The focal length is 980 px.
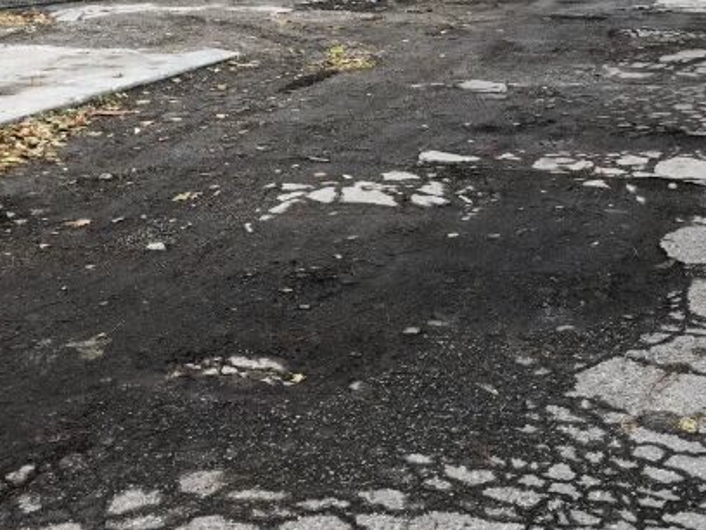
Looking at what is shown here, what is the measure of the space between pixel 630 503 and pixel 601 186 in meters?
3.45

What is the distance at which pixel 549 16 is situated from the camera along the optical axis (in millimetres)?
13523

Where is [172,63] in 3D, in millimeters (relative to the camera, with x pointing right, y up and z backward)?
(-1895, 2109, -10440)

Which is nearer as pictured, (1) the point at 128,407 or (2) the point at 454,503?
(2) the point at 454,503

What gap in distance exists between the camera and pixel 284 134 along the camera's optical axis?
25.3 feet

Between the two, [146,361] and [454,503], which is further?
[146,361]

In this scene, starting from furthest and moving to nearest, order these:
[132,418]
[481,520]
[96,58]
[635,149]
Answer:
[96,58] > [635,149] > [132,418] > [481,520]

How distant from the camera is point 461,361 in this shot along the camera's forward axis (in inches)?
157

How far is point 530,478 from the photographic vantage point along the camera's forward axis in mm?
3163

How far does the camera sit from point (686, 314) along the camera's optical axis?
4.36 meters

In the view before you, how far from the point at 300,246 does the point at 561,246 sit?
140 centimetres

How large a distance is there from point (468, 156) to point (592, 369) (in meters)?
3.23

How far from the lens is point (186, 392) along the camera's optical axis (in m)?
3.81

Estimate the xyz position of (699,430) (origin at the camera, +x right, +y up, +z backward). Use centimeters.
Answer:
(122, -58, -341)

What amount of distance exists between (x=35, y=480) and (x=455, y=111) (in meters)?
5.67

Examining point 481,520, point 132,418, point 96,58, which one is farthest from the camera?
point 96,58

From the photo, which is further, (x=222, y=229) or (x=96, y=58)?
(x=96, y=58)

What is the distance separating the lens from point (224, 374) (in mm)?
3947

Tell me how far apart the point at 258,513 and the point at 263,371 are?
999 millimetres

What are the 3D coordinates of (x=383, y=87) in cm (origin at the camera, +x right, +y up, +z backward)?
(29, 166, -931)

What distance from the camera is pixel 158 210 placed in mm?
6059

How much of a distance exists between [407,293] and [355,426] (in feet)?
4.17

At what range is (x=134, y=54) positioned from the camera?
11.0 metres
